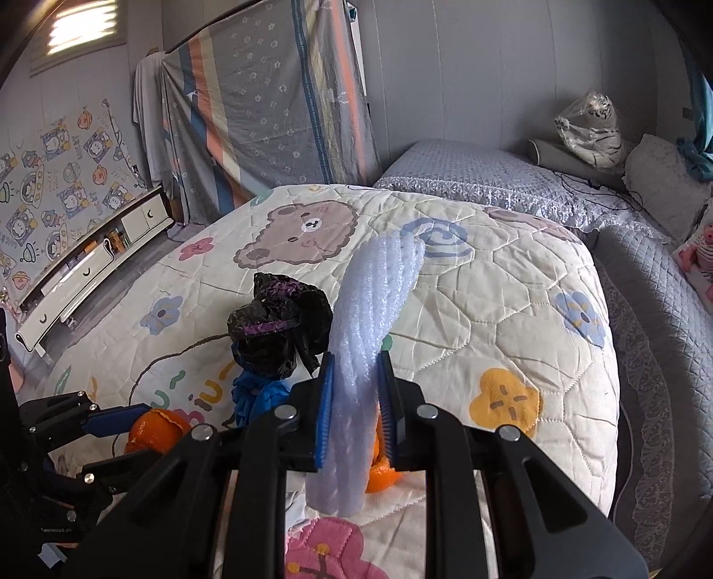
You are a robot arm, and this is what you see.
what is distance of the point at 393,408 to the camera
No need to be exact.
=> The camera is 8 centimeters from the point at 393,408.
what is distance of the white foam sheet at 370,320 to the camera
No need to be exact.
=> The camera is 12 centimeters from the white foam sheet at 370,320.
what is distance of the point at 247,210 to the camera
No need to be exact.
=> The camera is 56 centimeters from the point at 247,210.
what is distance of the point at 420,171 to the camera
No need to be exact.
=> The camera is 102 centimeters from the point at 420,171.
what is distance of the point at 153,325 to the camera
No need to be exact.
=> The camera is 30 centimeters from the point at 153,325.
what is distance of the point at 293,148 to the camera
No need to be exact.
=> The camera is 144 centimeters from the point at 293,148.
